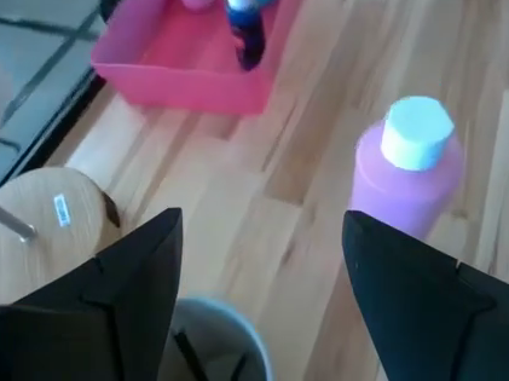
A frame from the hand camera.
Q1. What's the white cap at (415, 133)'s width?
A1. 2.7 cm

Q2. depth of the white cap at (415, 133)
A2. 16.3 cm

